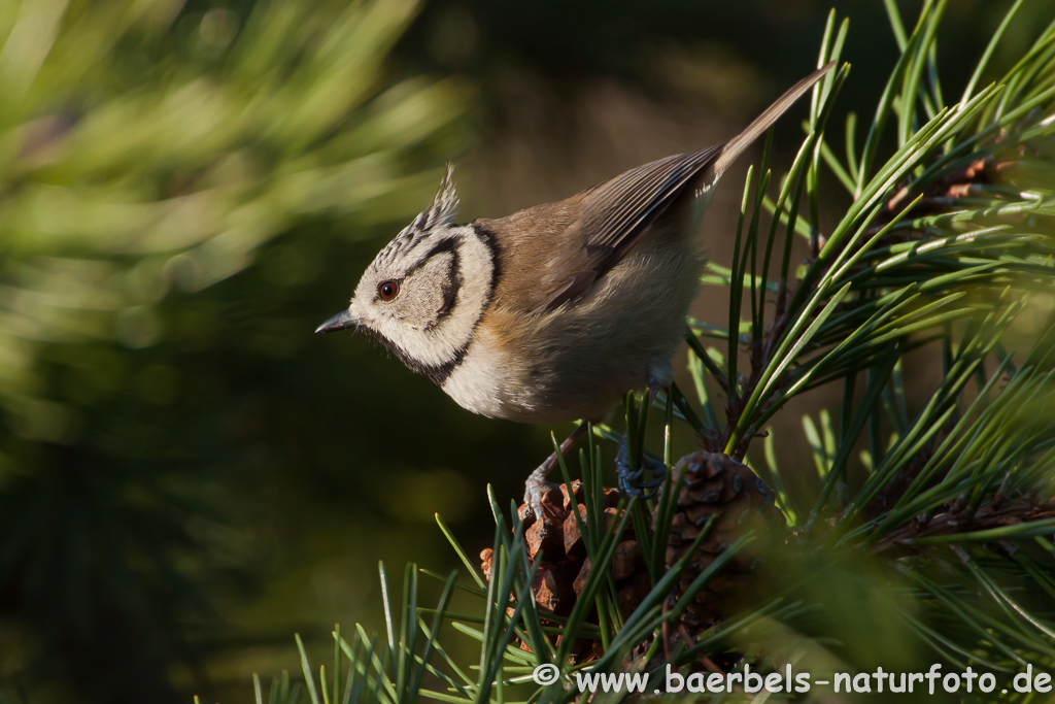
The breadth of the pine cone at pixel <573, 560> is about 1.1 in.
